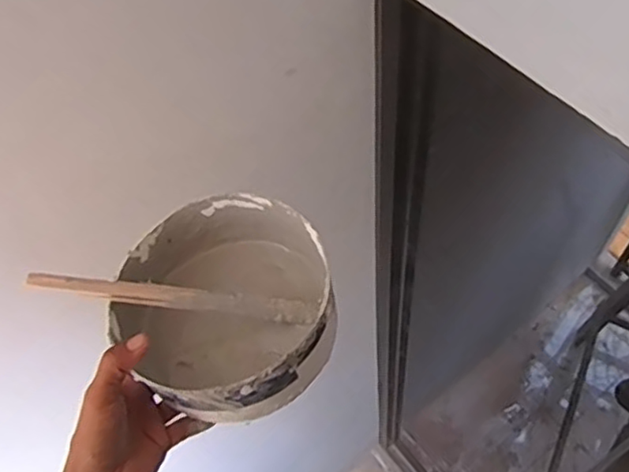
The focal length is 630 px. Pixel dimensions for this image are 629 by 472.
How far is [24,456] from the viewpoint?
737 millimetres

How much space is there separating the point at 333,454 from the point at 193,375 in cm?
157.3

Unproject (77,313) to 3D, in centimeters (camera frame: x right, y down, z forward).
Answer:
(-27.1, 8.9, 74.0)

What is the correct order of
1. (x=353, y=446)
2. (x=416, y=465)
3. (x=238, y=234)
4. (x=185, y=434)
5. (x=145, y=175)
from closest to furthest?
1. (x=185, y=434)
2. (x=238, y=234)
3. (x=145, y=175)
4. (x=353, y=446)
5. (x=416, y=465)

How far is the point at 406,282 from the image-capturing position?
1306 millimetres

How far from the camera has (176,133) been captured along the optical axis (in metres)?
0.698

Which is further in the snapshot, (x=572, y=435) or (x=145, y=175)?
(x=572, y=435)

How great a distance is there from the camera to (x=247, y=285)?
0.590 metres

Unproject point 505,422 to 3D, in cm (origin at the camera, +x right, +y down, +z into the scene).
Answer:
(75.2, 73.5, 246.1)

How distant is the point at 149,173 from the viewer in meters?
0.711

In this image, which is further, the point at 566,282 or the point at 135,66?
the point at 566,282

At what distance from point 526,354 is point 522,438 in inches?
12.91

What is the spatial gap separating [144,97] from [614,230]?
88.87 inches

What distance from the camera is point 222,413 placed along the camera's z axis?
1.655ft

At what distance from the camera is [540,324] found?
2.543 metres

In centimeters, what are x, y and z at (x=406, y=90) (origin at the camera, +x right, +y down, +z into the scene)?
(11.9, -18.9, 81.6)

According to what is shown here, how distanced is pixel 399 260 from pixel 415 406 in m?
1.447

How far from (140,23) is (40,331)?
1.186 feet

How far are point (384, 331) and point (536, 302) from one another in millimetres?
1259

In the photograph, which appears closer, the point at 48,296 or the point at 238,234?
the point at 238,234

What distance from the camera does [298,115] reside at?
755 millimetres

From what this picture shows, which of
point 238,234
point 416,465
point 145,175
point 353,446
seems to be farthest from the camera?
point 416,465

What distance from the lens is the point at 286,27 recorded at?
663 mm
